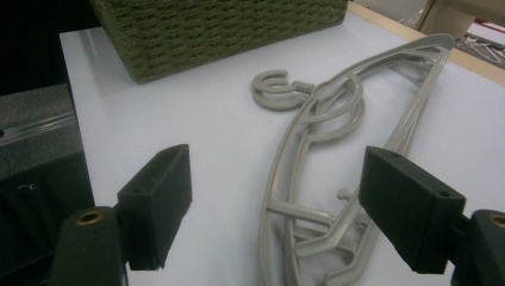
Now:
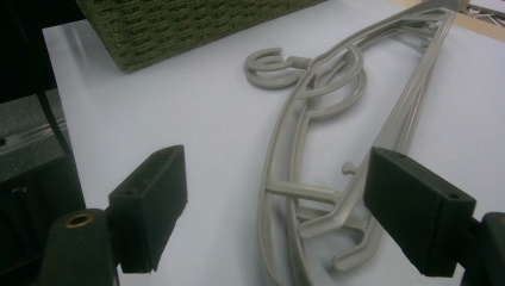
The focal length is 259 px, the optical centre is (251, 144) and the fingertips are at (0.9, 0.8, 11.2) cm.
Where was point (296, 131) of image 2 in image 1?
[297, 154]
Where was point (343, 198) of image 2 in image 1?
[337, 222]
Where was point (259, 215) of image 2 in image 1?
[260, 231]
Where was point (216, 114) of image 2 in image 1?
[222, 131]
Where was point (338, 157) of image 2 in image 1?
[335, 182]
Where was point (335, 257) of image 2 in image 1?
[326, 276]
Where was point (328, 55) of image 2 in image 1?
[330, 82]
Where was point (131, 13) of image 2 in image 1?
[149, 30]
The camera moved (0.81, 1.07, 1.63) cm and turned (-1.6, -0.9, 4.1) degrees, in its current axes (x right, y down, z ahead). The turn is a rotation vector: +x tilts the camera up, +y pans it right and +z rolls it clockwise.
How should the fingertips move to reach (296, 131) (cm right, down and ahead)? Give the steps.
Same point in image 1: (297, 154)
Lens distortion: small
Corrected for the turn = (297, 154) rotated by (1.6, 0.9, -4.1) degrees = (302, 143)
Disparity in y = 143 - 131 = 12 px
Pixels from centre = 143 - 144 = -1 px
Depth = (focal length * move down - pixels from centre * move ahead) / disparity = (259 * 1.07 - (-1) * 1.63) / 12 = (277.13 - (-1.63)) / 12 = 278.76 / 12 = 23.2 cm
Right of the camera = (x - centre x) * depth / focal length = (296 - 251) * 23.2 / 259 = 4.0 cm
Down from the camera = (y - centre y) * depth / focal length = (131 - 144) * 23.2 / 259 = -1.2 cm
Offset = (right, down, depth) - fingertips = (4.0, -1.2, 23.2) - (0.9, 0.8, 11.2) = (3.1, -2.0, 12.0) cm
Is that point where the fingertips would close? no
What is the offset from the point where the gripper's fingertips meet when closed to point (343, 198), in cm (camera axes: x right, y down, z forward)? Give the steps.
Same point in image 1: (337, 222)
Lens distortion: small
Corrected for the turn = (337, 222) rotated by (1.6, 0.9, -4.1) degrees = (346, 208)
Disparity in y = 208 - 198 = 10 px
Pixels from centre = 208 - 144 = 64 px
Depth = (focal length * move down - pixels from centre * move ahead) / disparity = (259 * 1.07 - 64 * 1.63) / 10 = (277.13 - 104.32) / 10 = 172.81 / 10 = 17.3 cm
Right of the camera = (x - centre x) * depth / focal length = (343 - 251) * 17.3 / 259 = 6.1 cm
Down from the camera = (y - centre y) * depth / focal length = (198 - 144) * 17.3 / 259 = 3.6 cm
Offset = (right, down, depth) - fingertips = (6.1, 3.6, 17.3) - (0.9, 0.8, 11.2) = (5.2, 2.8, 6.1) cm
Is that point where the fingertips would close? no
